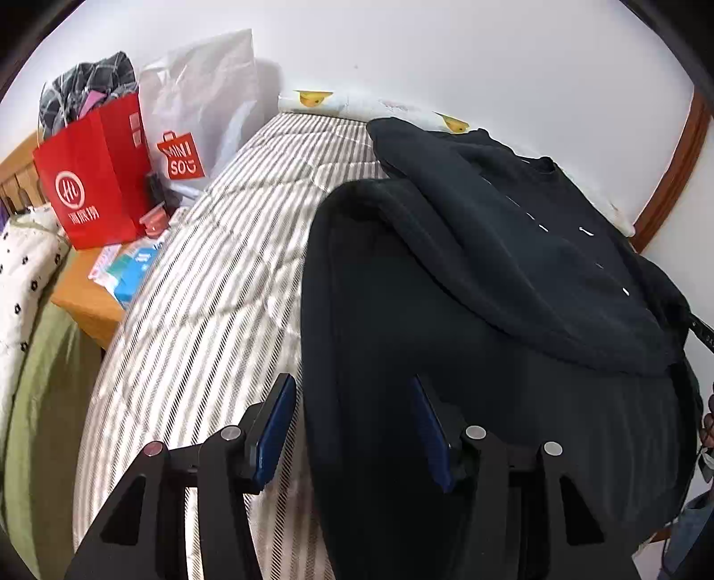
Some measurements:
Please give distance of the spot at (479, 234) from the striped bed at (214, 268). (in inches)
7.0 in

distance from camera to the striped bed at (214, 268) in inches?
6.5 in

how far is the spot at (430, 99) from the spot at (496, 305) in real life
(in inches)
16.8 in

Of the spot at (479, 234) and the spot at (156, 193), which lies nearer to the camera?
the spot at (479, 234)

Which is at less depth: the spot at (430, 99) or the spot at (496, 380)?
the spot at (496, 380)

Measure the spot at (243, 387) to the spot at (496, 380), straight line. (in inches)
5.5 in

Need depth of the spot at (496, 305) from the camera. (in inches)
6.2 in

